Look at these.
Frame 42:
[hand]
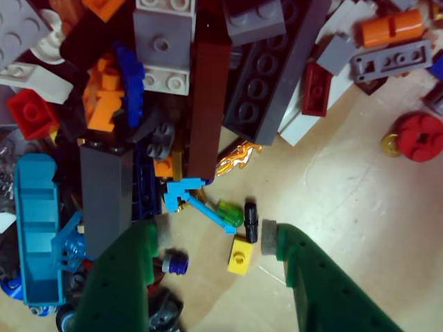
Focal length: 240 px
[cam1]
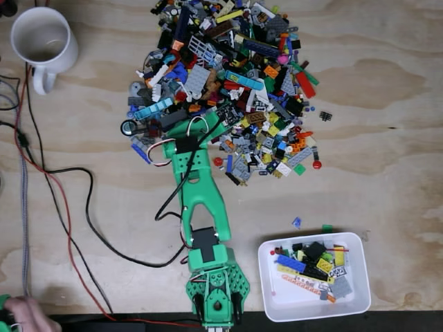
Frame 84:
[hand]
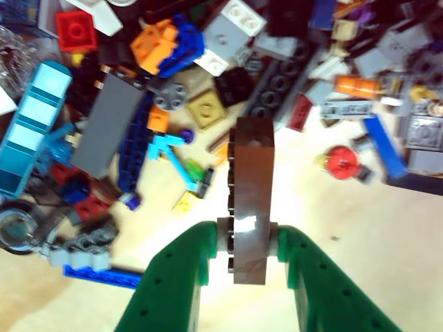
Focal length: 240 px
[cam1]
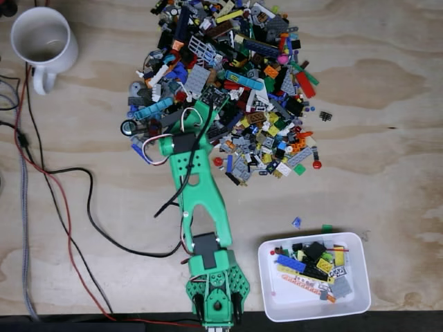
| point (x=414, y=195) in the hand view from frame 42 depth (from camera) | 6.2 in |
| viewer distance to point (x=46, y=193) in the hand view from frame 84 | 8.0 in |
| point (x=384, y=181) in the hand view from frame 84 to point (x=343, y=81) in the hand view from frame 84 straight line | 3.8 in |
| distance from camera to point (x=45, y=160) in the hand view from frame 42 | 5.6 in |
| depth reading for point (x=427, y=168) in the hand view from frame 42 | 6.0 in |
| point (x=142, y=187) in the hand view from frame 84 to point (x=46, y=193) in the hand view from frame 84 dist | 3.0 in |
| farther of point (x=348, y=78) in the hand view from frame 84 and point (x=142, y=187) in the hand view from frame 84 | point (x=142, y=187) in the hand view from frame 84 |
